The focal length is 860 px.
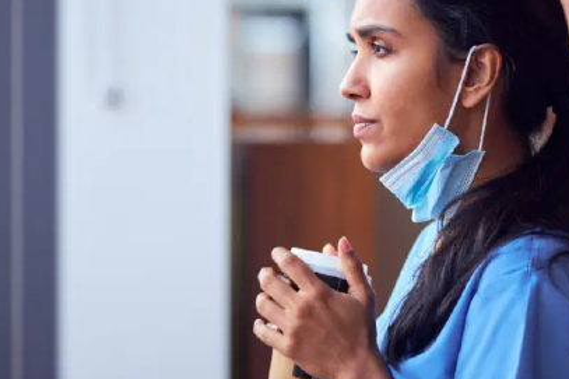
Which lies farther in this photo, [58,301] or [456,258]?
[58,301]

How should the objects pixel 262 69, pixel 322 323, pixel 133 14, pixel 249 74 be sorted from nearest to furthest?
1. pixel 322 323
2. pixel 133 14
3. pixel 262 69
4. pixel 249 74

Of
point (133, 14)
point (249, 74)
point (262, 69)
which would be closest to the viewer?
point (133, 14)

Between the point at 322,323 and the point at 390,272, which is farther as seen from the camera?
the point at 390,272

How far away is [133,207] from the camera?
1729 millimetres

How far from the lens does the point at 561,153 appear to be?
2.71ft

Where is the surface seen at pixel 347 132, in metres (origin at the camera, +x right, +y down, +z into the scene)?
(0.15, -0.14, 2.12)

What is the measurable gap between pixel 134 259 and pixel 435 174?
3.22 ft

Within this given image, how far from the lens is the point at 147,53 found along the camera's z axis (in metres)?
1.71

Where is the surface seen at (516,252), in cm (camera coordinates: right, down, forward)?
(20, 5, 73)

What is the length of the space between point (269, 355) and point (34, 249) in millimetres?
548

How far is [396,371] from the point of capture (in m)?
0.81

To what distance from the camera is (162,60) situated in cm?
172

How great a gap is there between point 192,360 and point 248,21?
412 cm

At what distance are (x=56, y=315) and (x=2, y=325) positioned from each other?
107mm

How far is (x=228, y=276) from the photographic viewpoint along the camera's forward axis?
174 centimetres

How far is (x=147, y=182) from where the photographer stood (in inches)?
68.1

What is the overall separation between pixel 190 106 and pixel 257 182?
271 millimetres

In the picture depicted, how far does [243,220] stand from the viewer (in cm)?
193

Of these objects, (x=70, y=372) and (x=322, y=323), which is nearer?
(x=322, y=323)

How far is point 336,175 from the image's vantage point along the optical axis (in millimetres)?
1853

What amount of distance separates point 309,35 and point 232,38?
37.9 inches

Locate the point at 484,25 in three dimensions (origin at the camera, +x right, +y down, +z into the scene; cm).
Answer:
(19, -15, 80)
